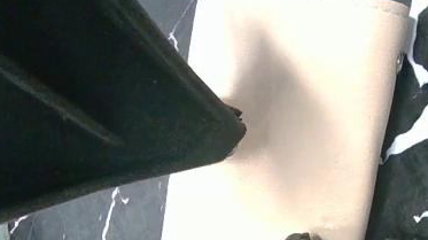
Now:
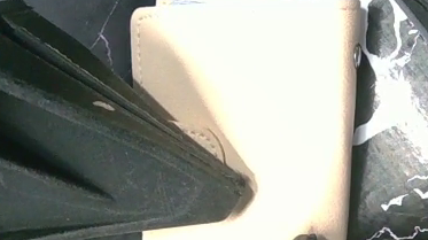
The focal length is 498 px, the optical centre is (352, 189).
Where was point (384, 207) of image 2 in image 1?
[417, 219]
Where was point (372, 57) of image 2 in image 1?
[417, 67]
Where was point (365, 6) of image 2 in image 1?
[414, 15]
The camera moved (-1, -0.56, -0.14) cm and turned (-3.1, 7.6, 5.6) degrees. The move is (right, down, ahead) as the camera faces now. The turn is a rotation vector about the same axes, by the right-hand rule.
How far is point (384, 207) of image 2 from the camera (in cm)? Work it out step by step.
In image 1: (417, 219)
Lens distortion: small
With the camera's turn undone = (417, 219) rotated by (3.1, -7.6, -5.6) degrees = (352, 189)
Shift in x = 352 − 384 = -32 px
Pixels from centre = 352 − 352 = 0 px
Depth = (focal length × move right − pixels from centre × move ahead) / shift = (498 × (-1) − 0 × (-0.14)) / (-32) = (-498 − 0) / (-32) = -498 / (-32) = 15.6 cm
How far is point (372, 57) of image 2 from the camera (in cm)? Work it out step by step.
In image 1: (417, 67)
Lens distortion: small
With the camera's turn undone = (417, 67) rotated by (3.1, -7.6, -5.6) degrees = (338, 36)
Shift in x = 338 − 372 = -34 px
Pixels from centre = 338 − 352 = -14 px
Depth = (focal length × move right − pixels from centre × move ahead) / shift = (498 × (-1) − (-14) × (-0.14)) / (-34) = (-498 − 1.96) / (-34) = -499.96 / (-34) = 14.7 cm
